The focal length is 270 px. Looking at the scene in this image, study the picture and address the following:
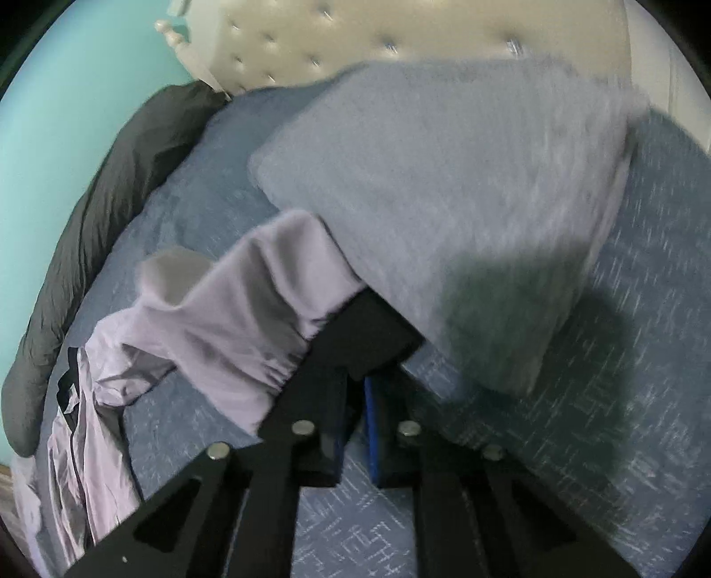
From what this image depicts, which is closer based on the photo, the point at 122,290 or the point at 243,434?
the point at 243,434

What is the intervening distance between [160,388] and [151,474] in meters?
0.099

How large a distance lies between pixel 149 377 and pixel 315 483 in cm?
25.9

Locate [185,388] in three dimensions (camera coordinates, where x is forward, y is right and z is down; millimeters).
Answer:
(210, -154, 78)

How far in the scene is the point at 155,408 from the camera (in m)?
0.220

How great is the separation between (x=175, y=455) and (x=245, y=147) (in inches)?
18.91

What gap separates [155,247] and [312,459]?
1.729 feet

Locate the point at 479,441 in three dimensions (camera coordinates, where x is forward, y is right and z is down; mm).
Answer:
(103, 58, 63)

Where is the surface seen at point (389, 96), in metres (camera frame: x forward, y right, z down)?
(0.172, 0.030, -0.167)

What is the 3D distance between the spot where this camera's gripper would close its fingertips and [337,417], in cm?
4.4

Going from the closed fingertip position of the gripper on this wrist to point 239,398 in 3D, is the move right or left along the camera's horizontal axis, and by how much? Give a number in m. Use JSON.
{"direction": "left", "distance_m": 0.064}

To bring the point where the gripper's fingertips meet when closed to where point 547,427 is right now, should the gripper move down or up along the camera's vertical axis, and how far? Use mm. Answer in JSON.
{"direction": "down", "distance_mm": 22}

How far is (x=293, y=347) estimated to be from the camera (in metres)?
0.140

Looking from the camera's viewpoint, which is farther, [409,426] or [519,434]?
[519,434]

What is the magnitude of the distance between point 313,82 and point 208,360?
57.3cm

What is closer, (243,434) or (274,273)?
(274,273)

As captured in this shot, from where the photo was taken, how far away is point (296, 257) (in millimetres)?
133

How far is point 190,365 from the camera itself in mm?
129

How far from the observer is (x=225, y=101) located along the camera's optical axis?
623 mm

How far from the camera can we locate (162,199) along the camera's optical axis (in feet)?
1.788

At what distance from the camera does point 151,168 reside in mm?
568

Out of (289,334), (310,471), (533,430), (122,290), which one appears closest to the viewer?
(310,471)

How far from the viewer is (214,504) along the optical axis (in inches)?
1.80

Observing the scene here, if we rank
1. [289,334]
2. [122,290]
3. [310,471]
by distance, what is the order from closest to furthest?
[310,471], [289,334], [122,290]

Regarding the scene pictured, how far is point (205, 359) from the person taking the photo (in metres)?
0.130

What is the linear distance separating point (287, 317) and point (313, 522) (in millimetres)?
116

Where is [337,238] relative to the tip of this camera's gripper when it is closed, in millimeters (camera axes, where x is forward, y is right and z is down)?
(9, -9, -70)
